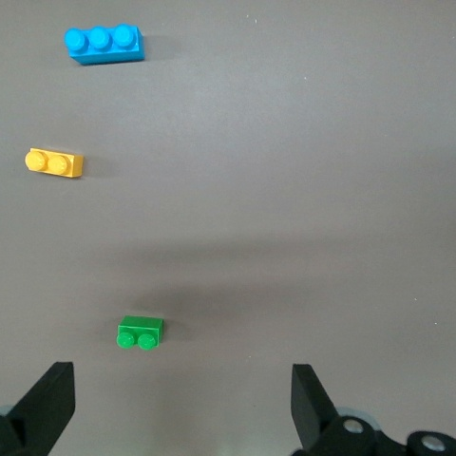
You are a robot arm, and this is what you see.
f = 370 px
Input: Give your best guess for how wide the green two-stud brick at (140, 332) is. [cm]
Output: 6.9cm.
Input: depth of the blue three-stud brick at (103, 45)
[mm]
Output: 470mm.
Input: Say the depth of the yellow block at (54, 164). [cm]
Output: 50.2cm.
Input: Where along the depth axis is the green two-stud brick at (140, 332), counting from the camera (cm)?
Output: 55.3cm.
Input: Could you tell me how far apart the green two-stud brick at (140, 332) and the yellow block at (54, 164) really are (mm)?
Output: 271mm.
